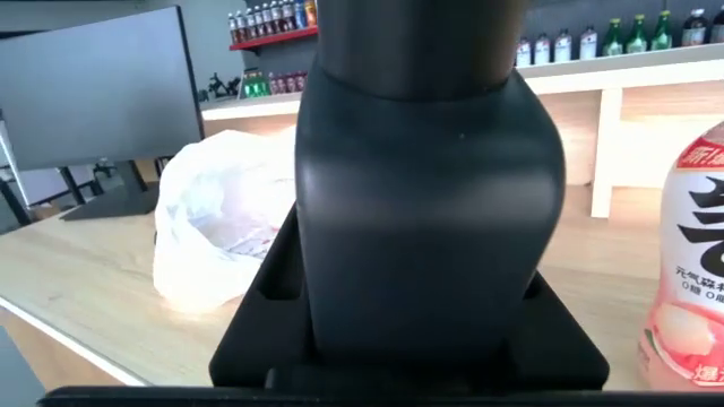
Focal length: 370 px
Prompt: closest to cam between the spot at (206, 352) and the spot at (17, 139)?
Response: The spot at (206, 352).

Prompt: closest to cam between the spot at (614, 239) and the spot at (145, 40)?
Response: The spot at (614, 239).

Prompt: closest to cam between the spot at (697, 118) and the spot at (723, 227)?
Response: The spot at (723, 227).

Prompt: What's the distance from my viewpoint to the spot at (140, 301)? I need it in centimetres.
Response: About 48.3 centimetres.

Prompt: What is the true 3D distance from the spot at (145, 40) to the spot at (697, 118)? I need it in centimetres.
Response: About 93.3 centimetres.

